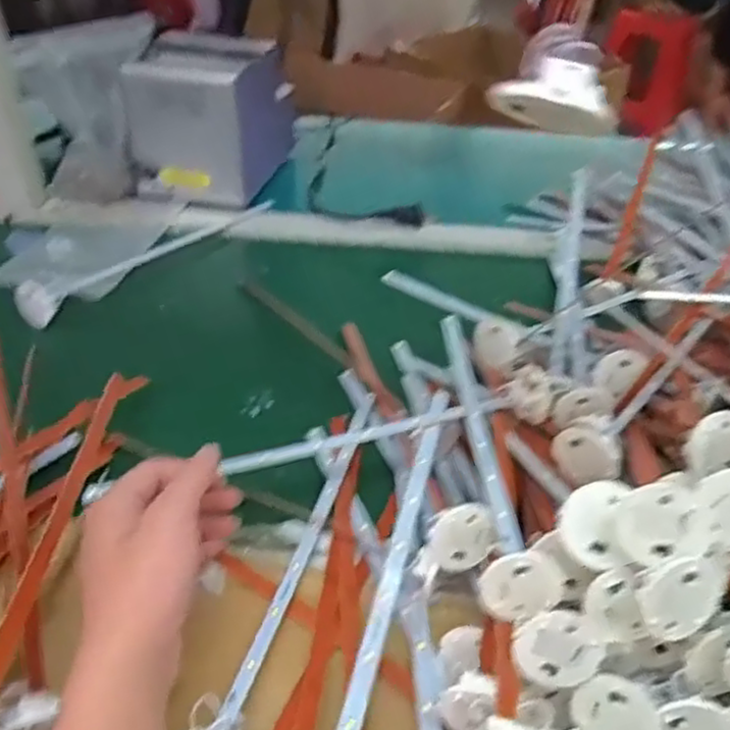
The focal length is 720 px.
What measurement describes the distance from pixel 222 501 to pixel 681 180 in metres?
0.59

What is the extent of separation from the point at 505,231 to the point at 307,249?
8.57 inches

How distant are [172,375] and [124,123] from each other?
0.983ft

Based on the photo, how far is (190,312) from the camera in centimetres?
72.1

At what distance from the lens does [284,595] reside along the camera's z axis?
15.84 inches

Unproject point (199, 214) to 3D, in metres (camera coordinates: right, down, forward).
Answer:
(-0.181, -0.164, 0.782)

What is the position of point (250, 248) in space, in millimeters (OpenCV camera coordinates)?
(-122, -124, 762)

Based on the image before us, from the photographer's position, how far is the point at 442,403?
49.7cm

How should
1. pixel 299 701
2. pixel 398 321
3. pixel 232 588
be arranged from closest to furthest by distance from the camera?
pixel 299 701, pixel 232 588, pixel 398 321

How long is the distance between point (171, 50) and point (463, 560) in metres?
0.63

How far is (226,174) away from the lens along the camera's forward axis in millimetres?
775

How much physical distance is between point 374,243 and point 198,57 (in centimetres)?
26.9

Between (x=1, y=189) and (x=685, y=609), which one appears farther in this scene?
(x=1, y=189)

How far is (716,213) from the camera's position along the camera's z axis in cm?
70.7

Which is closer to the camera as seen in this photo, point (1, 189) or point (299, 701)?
point (299, 701)

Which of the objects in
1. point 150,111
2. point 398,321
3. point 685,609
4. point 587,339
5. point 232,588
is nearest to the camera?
point 685,609

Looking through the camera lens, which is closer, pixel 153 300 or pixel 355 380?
pixel 355 380

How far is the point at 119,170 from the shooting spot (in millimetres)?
806

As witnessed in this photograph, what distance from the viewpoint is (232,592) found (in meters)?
0.41

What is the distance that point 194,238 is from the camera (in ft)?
2.48

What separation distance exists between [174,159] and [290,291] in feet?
0.68

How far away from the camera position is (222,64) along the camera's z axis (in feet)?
2.47

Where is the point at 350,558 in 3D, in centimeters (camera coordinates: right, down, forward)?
(-0.9, 11.5, 42.6)
